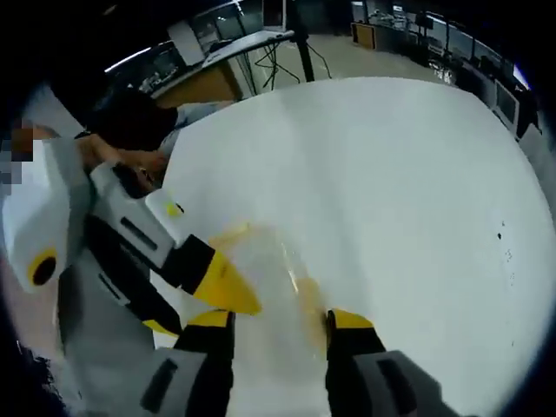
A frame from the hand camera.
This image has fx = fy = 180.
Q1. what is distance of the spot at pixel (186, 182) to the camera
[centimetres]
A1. Somewhere near 31.0 cm.

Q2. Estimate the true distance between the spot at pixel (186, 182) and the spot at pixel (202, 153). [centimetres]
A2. The distance is about 7.5 cm.

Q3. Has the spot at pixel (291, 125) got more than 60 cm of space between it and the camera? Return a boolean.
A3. False

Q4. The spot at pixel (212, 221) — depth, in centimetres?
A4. 25.5 cm from the camera.

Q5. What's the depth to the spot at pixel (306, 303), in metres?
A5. 0.179 m, roughly.

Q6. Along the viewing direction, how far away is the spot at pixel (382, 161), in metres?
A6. It's about 0.228 m away.

